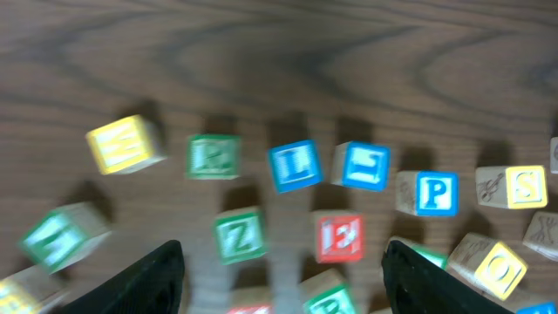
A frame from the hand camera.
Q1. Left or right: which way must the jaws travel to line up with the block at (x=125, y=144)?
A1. left

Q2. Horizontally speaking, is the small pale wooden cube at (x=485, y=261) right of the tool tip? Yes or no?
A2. yes

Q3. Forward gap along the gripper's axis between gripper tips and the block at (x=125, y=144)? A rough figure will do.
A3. 0.10 metres

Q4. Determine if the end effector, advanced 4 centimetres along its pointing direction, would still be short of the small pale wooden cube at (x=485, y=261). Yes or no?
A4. yes

